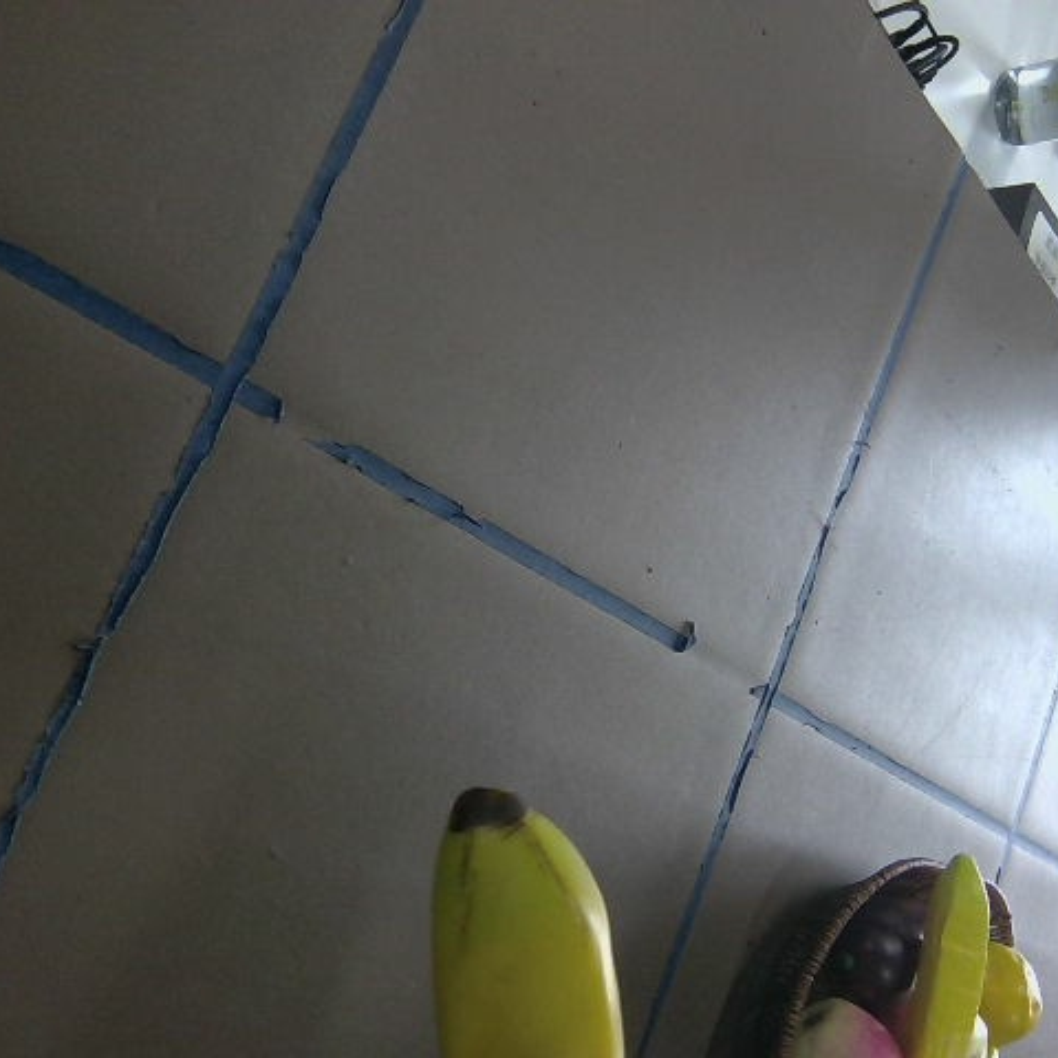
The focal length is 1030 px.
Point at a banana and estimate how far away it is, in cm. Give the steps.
Location: (525, 887)
Edge pixels: (433, 923), (607, 923)
Size in pixels = 607 - 433 = 174 px
Real size: about 4.8 cm
Distance = focal length * real size / size in pixels = 1030 * 4.8 / 174 = 28.4 cm
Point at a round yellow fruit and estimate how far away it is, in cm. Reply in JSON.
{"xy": [1010, 1003], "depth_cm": 73.9}
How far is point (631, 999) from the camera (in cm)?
58.5
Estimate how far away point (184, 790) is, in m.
0.40
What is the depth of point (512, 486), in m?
0.49
